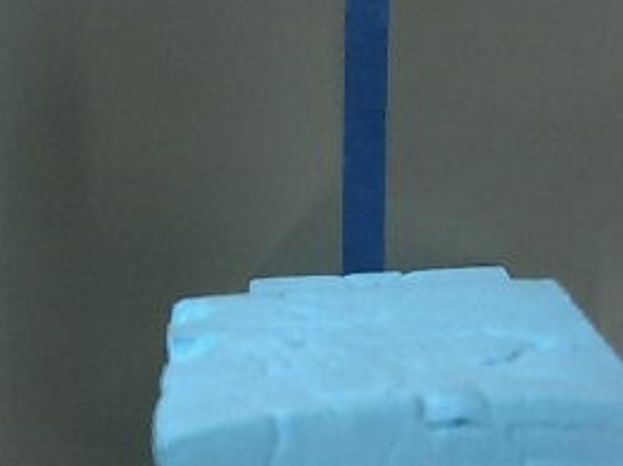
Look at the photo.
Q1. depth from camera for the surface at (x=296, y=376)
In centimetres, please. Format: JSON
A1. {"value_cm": 16.1}

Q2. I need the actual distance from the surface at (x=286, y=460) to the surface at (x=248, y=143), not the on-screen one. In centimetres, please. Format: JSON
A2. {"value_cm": 11.2}

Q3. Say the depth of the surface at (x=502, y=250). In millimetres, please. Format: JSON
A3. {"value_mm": 260}

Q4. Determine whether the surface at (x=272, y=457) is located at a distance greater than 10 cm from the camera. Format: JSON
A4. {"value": true}

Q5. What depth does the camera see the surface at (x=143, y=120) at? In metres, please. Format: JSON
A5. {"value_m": 0.248}

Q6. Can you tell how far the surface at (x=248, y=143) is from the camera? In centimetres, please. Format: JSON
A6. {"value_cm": 25.0}

